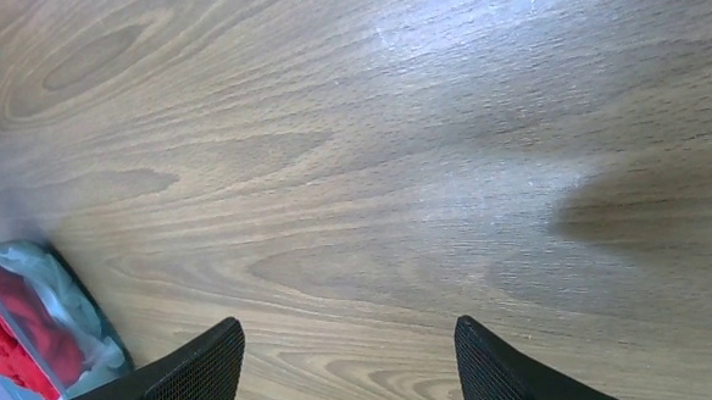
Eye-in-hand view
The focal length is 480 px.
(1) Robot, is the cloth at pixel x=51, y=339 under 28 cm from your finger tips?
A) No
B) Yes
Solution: A)
